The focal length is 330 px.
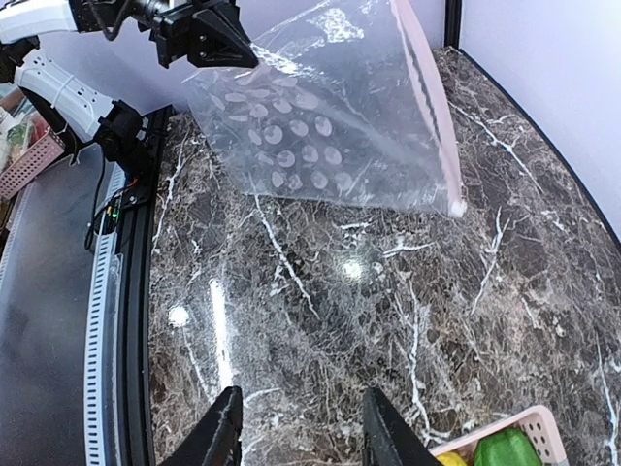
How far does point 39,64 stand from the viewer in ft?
1.267

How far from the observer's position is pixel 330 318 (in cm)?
39.2

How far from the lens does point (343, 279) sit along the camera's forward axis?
415 mm

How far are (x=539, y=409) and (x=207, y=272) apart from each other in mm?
435

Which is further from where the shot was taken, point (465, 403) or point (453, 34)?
point (453, 34)

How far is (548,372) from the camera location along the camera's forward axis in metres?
0.294

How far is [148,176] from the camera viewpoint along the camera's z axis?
58.9 cm

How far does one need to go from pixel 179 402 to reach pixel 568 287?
0.525m

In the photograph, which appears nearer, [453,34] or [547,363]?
[547,363]

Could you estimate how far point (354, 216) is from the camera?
1.510ft

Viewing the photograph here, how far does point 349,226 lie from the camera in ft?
1.487

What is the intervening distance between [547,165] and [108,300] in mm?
751

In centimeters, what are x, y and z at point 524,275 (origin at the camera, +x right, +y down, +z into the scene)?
(28.9, 5.4, 36.3)

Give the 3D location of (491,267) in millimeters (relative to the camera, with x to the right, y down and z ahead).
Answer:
(245, 43, 380)

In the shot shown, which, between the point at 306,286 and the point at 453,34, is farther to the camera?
the point at 453,34

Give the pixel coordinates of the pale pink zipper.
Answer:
(432, 107)

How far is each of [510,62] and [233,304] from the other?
67.8cm

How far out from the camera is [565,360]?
294 mm
